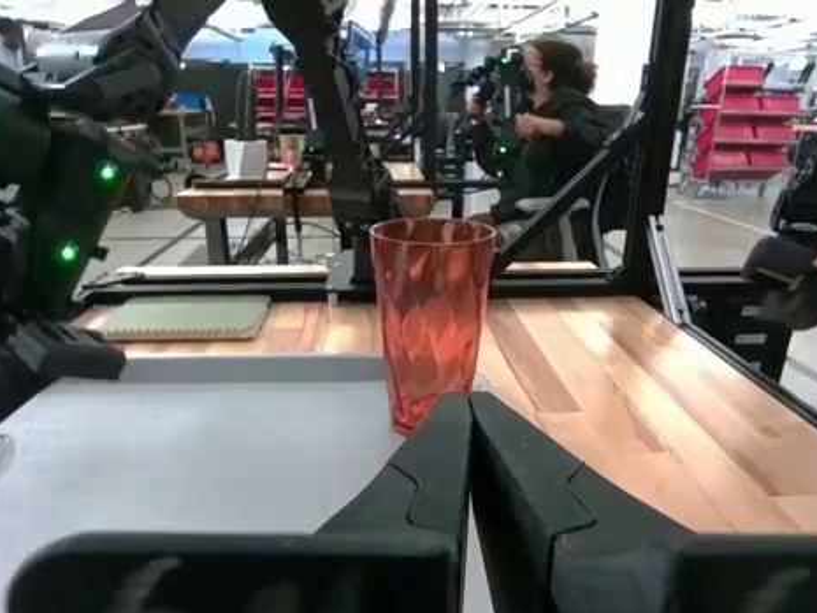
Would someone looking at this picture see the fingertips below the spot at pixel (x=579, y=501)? no
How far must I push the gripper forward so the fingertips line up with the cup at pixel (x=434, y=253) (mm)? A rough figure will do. 276 mm
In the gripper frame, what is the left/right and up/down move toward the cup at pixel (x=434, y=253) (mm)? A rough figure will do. left: 2 mm, then down: 32 mm
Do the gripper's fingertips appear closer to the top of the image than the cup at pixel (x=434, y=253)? no
